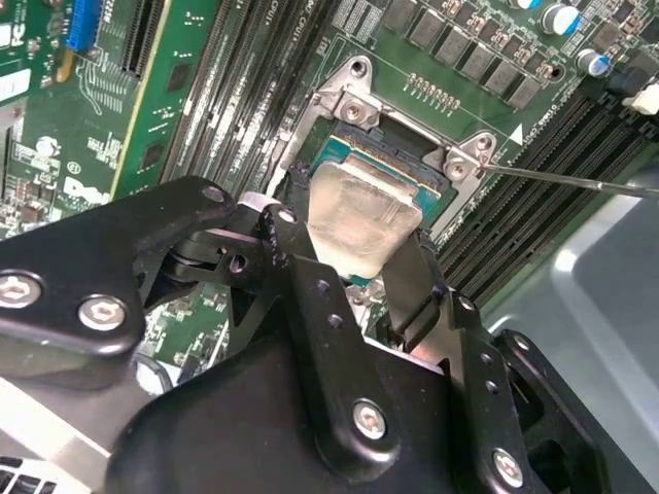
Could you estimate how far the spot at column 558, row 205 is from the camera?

17.0 cm.

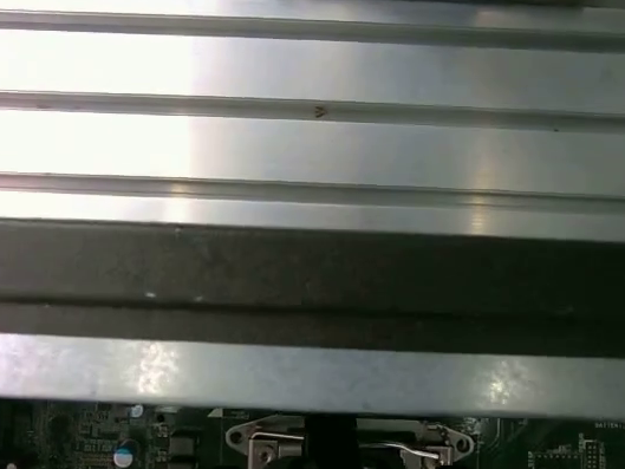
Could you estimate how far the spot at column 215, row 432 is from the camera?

19.0 cm.

